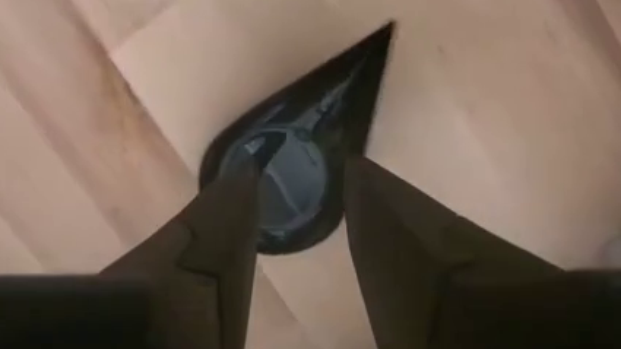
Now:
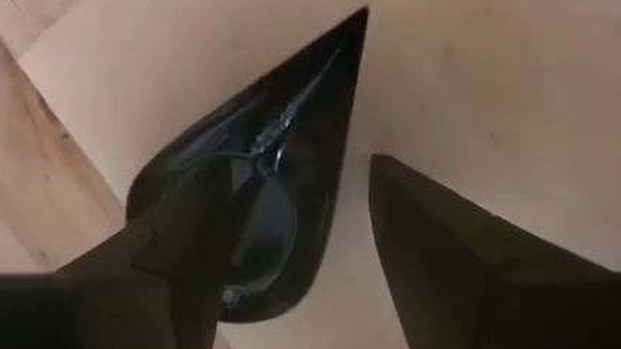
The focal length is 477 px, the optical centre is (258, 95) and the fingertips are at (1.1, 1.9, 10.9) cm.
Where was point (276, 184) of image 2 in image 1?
[317, 150]
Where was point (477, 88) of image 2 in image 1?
[459, 75]
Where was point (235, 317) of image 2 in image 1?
[276, 250]
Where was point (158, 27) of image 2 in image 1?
[230, 29]
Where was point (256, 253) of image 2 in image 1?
[304, 195]
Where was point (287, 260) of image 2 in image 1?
[319, 202]
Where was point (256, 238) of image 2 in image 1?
[305, 184]
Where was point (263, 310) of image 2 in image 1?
[299, 243]
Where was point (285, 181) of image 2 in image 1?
[324, 149]
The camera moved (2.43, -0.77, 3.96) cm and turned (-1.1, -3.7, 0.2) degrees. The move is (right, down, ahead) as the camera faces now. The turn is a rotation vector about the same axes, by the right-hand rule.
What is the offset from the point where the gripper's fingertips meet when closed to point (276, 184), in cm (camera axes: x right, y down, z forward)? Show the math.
In image 1: (317, 150)
Lens distortion: small
Without the rotation = (317, 150) rotated by (1.1, 3.7, -0.2) degrees = (349, 141)
Parallax in x = 349 - 276 = 73 px
Pixels from centre = 349 - 258 = 91 px
Depth = (focal length * move right - pixels from centre * move ahead) / parallax = (477 * 2.43 - 91 * 3.96) / 73 = (1159.11 - 360.36) / 73 = 798.75 / 73 = 10.9 cm
Right of the camera = (x - centre x) * depth / focal length = (276 - 258) * 10.9 / 477 = 0.4 cm
Down from the camera = (y - centre y) * depth / focal length = (184 - 95) * 10.9 / 477 = 2.0 cm
Offset = (right, down, depth) - fingertips = (0.4, 2.0, 10.9) - (1.1, 1.9, 10.9) = (-0.7, 0.1, 0.0) cm
Would the fingertips close on that exact spot? yes
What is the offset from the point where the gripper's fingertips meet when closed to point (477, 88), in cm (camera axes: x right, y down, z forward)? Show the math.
In image 1: (459, 75)
Lens distortion: small
Without the rotation = (459, 75) rotated by (1.1, 3.7, -0.2) degrees = (496, 64)
Parallax in y = 64 - 88 = -24 px
Pixels from centre = 64 - 95 = -31 px
Depth = (focal length * move down - pixels from centre * move ahead) / parallax = (477 * (-0.77) - (-31) * 3.96) / (-24) = (-367.29 - (-122.76)) / (-24) = -244.53 / (-24) = 10.2 cm
Right of the camera = (x - centre x) * depth / focal length = (477 - 258) * 10.2 / 477 = 4.7 cm
Down from the camera = (y - centre y) * depth / focal length = (88 - 95) * 10.2 / 477 = -0.1 cm
Offset = (right, down, depth) - fingertips = (4.7, -0.1, 10.2) - (1.1, 1.9, 10.9) = (3.6, -2.0, -0.7) cm
Would the fingertips close on that exact spot? no
